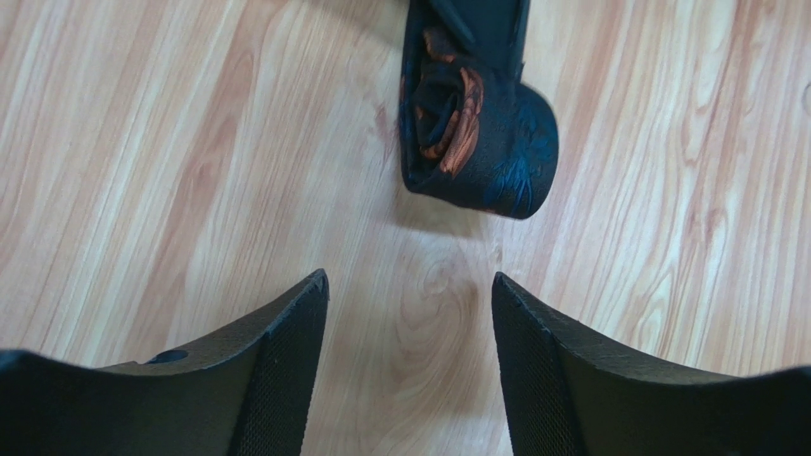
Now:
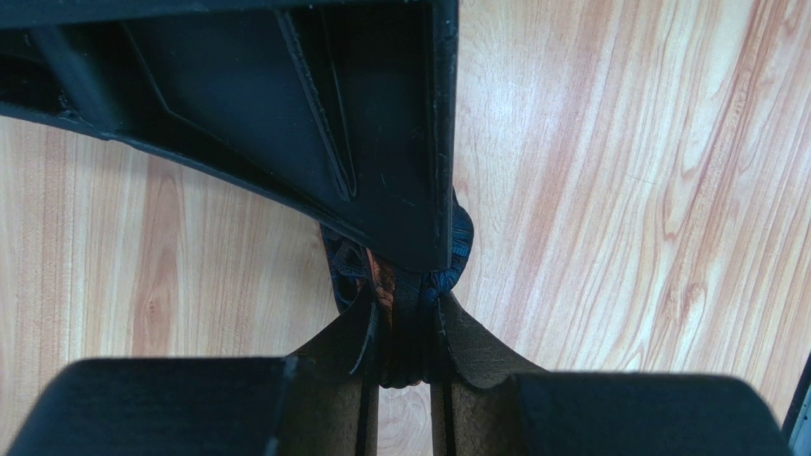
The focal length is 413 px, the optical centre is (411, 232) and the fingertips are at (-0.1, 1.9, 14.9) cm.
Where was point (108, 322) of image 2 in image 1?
[154, 181]
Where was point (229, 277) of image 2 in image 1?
[284, 150]
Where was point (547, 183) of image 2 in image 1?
[582, 102]
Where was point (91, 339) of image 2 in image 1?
[131, 196]
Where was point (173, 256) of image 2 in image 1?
[235, 124]
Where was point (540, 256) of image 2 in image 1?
[576, 166]
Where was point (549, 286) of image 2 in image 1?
[584, 195]
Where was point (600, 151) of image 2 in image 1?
[626, 81]
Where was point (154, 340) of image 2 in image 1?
[195, 204]
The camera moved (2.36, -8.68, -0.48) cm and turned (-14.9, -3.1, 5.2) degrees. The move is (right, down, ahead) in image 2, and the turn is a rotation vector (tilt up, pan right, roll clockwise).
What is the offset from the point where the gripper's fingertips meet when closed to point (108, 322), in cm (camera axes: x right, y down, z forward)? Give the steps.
Match in image 1: (154, 181)
Lens distortion: small
Corrected for the turn = (154, 181) rotated by (14.9, 3.1, -5.2) degrees = (161, 94)
Parallax in y = 94 − 322 = -228 px
Pixels from centre = 94 − 232 = -138 px
Depth = (focal length × move down − pixels from centre × move ahead) ÷ parallax = (413 × (-8.68) − (-138) × (-0.48)) ÷ (-228) = (-3584.84 − 66.24) ÷ (-228) = -3651.08 ÷ (-228) = 16.0 cm
Right of the camera ≈ -11.9 cm
Down from the camera ≈ 3.5 cm
From the fingertips = (right, down, depth) − fingertips = (-11.9, 3.5, 16.0) − (-0.1, 1.9, 14.9) = (-11.8, 1.6, 1.1) cm
Between the fingers? no
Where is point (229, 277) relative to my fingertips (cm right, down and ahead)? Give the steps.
Match in image 1: (284, 150)
Lens distortion: small
Corrected for the turn = (284, 150) rotated by (14.9, 3.1, -5.2) degrees = (286, 44)
Parallax in y = 44 − 277 = -233 px
Pixels from centre = 44 − 232 = -188 px
Depth = (focal length × move down − pixels from centre × move ahead) ÷ parallax = (413 × (-8.68) − (-188) × (-0.48)) ÷ (-233) = (-3584.84 − 90.24) ÷ (-233) = -3675.08 ÷ (-233) = 15.8 cm
Right of the camera = (x − centre x) × depth ÷ focal length = (229 − 411) × 15.8 ÷ 413 = -7.0 cm
Down from the camera = (y − centre y) × depth ÷ focal length = (277 − 232) × 15.8 ÷ 413 = 1.7 cm
From the fingertips = (right, down, depth) − fingertips = (-7.0, 1.7, 15.8) − (-0.1, 1.9, 14.9) = (-6.9, -0.2, 0.9) cm
Between the fingers? no
